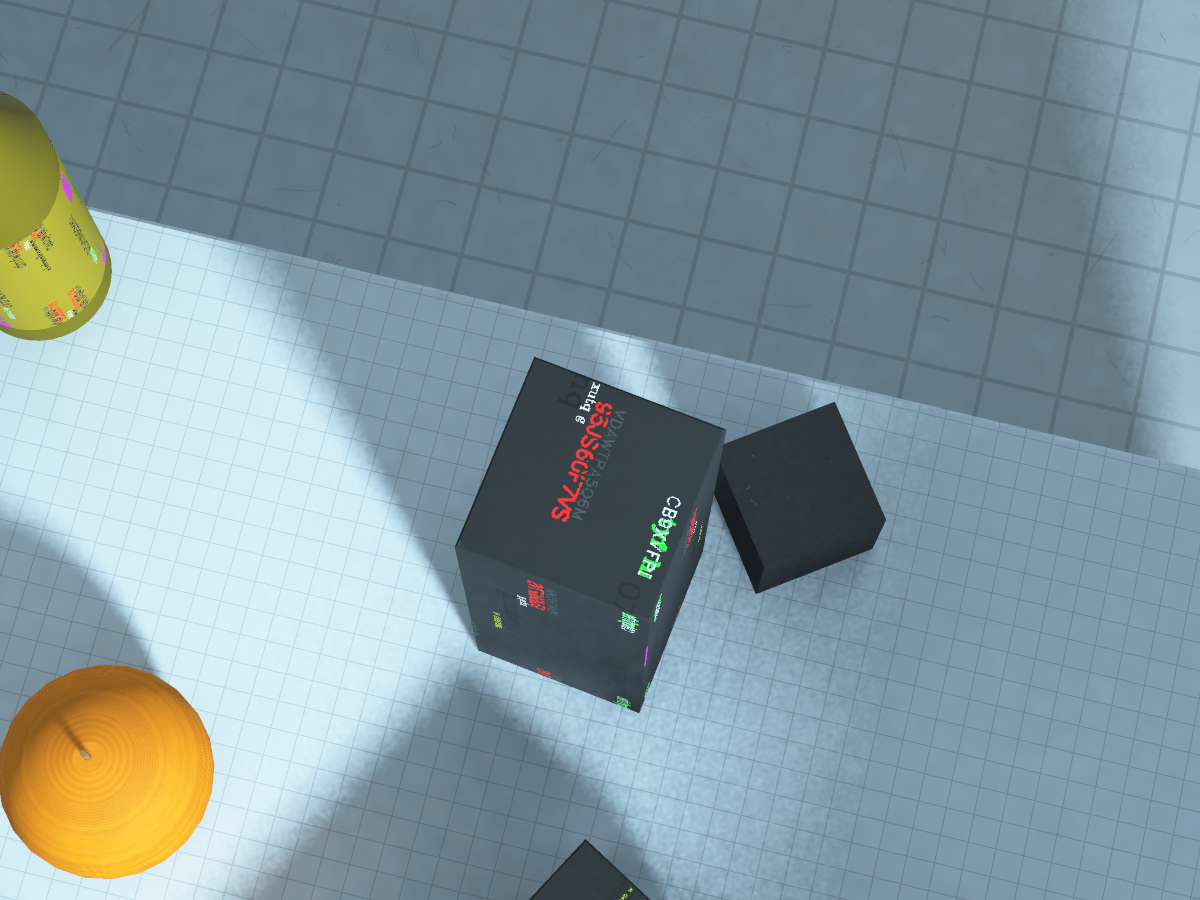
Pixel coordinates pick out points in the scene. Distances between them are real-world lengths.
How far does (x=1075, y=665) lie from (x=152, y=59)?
1003 millimetres

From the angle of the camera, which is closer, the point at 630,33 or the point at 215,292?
the point at 215,292

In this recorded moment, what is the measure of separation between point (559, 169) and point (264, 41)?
229mm

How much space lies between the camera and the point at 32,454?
3.523 ft

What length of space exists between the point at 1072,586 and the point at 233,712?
0.342 meters

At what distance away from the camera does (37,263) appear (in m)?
1.006

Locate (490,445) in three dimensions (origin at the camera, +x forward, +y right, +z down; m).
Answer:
(1.076, -0.045, -0.002)

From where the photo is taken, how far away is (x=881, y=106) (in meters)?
1.833

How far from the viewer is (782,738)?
3.429 feet

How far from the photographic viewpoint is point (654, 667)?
1.026 metres

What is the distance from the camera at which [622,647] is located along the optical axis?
36.40 inches

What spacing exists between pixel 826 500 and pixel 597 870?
17.0cm

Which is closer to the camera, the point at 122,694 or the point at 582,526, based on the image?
the point at 582,526

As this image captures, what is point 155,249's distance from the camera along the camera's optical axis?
1.097m

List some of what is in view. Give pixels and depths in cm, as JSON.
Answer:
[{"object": "box", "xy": [588, 532], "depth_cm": 87.0}]

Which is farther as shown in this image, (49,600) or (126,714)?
(49,600)

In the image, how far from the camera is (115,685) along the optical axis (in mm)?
984

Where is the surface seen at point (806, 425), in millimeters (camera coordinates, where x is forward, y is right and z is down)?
(1025, 81, -10)
